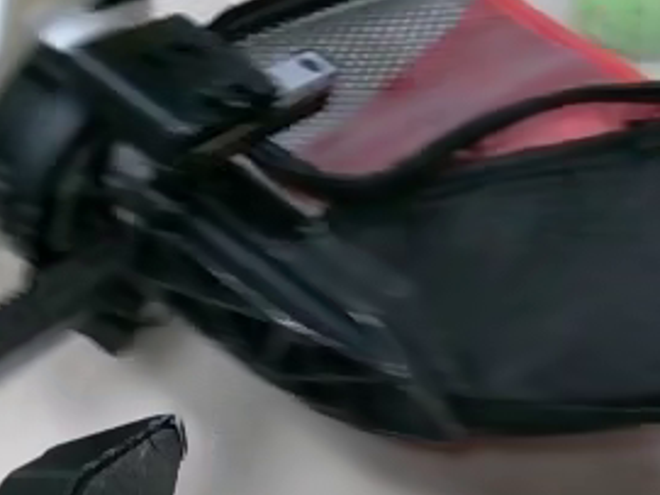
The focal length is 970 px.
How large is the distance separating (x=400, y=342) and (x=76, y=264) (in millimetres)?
68

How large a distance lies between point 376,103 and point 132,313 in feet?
0.429

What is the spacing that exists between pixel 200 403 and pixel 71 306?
5.4 centimetres

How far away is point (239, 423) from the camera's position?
0.231 metres

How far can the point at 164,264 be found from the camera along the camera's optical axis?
19.9 cm

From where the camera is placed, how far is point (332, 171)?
28.7 cm

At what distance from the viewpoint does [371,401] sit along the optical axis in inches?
7.36

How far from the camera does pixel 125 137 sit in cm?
18.9

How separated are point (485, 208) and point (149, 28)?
11.6 centimetres

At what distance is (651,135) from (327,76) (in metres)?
0.128

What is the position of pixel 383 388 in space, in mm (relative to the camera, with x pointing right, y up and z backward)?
(10, -27, -182)

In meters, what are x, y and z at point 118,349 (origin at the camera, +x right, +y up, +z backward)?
(-0.052, -0.026, -0.240)

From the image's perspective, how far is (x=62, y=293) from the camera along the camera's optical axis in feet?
0.628

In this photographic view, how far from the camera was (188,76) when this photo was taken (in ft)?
0.641

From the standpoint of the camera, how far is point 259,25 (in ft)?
1.154

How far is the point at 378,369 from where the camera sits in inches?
7.07

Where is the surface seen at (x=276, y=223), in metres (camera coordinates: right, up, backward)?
(-0.010, 0.004, -0.197)

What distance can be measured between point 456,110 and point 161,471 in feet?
0.755
